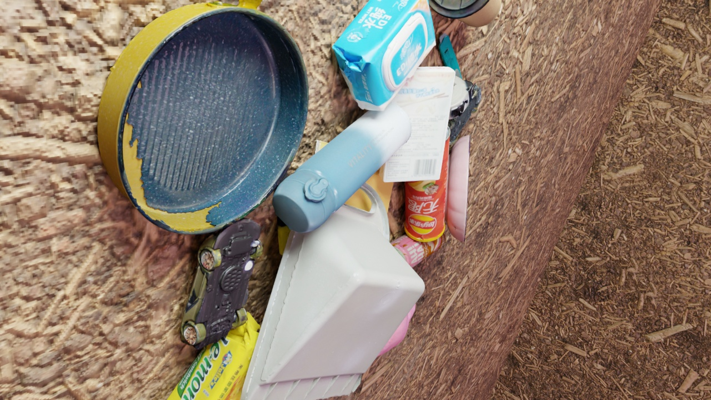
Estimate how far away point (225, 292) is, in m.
0.515
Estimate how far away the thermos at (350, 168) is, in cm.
58.4
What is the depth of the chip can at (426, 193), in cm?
82.4
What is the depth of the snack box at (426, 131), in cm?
68.9
